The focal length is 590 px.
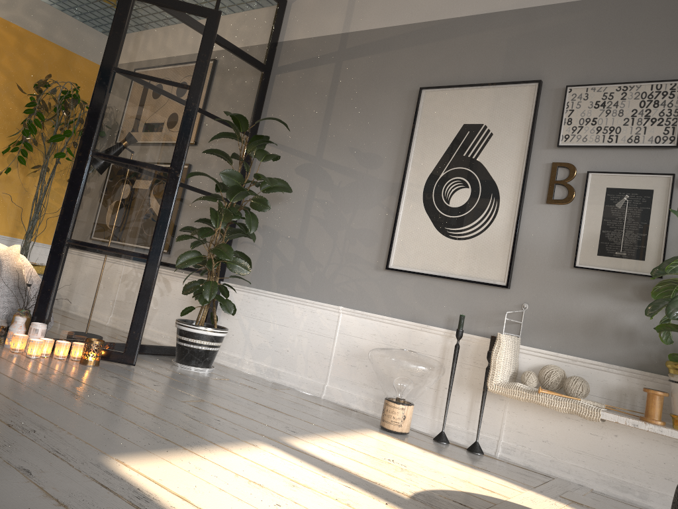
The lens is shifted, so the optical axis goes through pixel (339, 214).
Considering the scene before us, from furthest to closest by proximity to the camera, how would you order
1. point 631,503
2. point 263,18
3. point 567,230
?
point 263,18 → point 567,230 → point 631,503

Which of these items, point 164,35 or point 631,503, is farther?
point 164,35

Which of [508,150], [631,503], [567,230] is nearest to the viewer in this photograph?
[631,503]

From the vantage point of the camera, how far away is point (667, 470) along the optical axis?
2.67 m

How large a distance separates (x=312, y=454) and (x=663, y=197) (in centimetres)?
210

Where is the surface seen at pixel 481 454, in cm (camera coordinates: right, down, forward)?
(74, 126, 306)

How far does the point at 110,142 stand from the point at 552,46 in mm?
2750

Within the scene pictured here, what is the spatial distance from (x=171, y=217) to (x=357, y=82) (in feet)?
5.46

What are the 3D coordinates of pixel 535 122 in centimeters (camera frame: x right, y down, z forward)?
(115, -54, 341)

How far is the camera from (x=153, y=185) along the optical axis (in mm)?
3655

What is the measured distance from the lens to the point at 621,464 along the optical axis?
2778 millimetres

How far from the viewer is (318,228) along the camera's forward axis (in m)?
4.18

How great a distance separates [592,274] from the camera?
3.05m

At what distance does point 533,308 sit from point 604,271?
1.38 ft

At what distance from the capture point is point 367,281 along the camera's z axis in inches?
151

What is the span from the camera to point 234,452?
2214 millimetres

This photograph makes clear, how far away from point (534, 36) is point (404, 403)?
7.50ft

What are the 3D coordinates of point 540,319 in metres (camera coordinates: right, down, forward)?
(1.08, 0.57, 3.15)

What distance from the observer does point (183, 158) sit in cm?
369

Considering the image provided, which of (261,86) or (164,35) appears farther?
(261,86)

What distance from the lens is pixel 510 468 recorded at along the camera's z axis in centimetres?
288

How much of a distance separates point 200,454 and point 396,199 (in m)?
2.17

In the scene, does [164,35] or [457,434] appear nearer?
[457,434]
